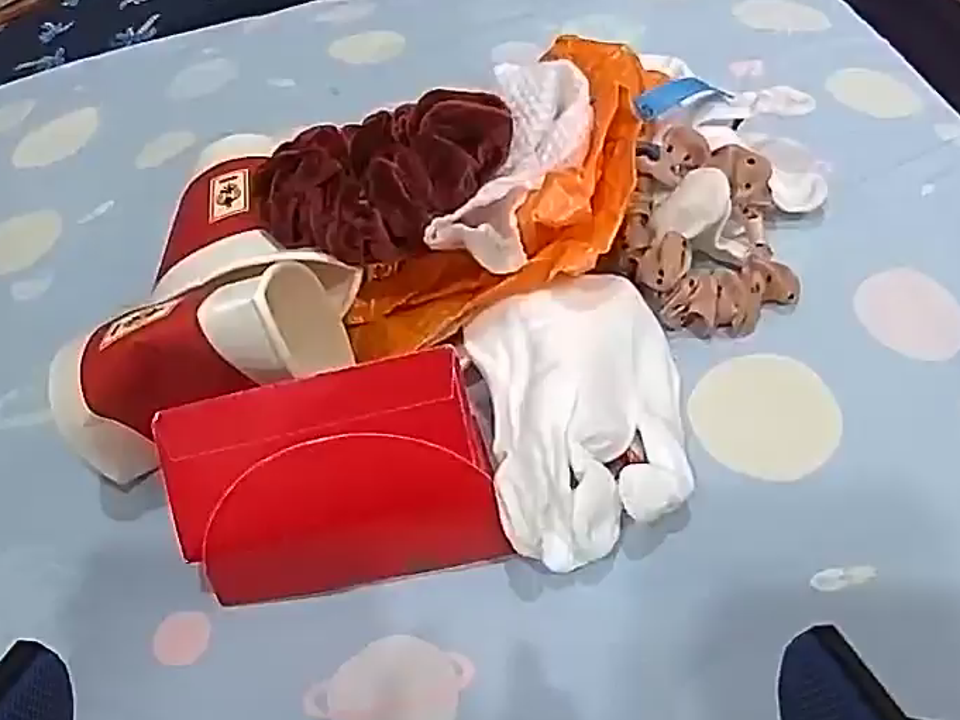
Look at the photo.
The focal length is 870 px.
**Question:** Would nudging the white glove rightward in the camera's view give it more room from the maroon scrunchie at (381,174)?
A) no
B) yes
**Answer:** B)

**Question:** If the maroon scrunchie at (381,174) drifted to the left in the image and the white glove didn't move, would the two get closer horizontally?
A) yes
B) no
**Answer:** B)

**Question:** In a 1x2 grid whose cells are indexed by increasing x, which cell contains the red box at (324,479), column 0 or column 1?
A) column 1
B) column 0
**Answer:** B)

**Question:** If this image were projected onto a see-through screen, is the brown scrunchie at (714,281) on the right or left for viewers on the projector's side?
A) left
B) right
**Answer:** B)

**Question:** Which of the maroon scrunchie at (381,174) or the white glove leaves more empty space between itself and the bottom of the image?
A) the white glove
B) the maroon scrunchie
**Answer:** B)

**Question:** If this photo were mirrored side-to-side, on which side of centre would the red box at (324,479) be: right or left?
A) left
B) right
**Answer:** B)

